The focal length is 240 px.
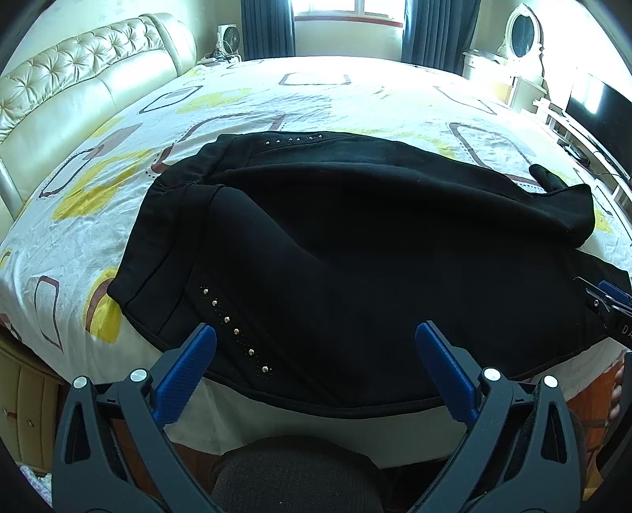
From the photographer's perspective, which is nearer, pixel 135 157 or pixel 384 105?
pixel 135 157

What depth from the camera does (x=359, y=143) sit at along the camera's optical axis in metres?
0.314

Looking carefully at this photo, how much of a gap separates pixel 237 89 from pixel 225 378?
2.530ft

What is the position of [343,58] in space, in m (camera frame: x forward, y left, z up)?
(1.066, -0.159, 1.128)

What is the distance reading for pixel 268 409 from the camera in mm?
141

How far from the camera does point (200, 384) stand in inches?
5.76

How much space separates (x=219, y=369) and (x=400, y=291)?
146 mm

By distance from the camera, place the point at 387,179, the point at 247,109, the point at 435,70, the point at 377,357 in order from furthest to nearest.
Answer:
the point at 435,70
the point at 247,109
the point at 387,179
the point at 377,357

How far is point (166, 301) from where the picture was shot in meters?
0.172

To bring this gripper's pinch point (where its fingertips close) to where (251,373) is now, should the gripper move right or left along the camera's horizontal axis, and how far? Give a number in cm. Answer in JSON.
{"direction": "left", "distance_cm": 4.1}

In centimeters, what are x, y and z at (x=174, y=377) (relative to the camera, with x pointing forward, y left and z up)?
(6.7, 5.0, -4.4)

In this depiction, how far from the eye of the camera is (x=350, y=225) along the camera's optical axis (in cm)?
21.8

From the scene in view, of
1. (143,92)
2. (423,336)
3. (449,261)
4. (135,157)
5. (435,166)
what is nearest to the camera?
(423,336)

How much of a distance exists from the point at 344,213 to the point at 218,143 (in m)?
0.225

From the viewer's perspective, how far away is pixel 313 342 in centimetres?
14.4

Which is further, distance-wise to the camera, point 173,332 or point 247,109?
point 247,109

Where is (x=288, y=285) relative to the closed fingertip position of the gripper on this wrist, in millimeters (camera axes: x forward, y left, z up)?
(31, 18, 13)

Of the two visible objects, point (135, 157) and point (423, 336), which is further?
point (135, 157)

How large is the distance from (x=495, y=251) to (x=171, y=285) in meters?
0.315

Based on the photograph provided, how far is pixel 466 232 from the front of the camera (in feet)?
0.713

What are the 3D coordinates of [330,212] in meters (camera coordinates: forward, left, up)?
(0.223, -0.014, 0.038)

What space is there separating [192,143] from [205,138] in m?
0.025

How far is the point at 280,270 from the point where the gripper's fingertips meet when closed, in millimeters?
48

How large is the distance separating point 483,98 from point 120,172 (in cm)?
132.9

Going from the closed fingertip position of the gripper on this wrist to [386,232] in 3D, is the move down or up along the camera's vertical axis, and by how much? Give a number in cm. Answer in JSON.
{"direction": "up", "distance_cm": 5.3}

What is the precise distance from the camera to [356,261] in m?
0.198

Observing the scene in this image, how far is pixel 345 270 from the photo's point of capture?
191 millimetres
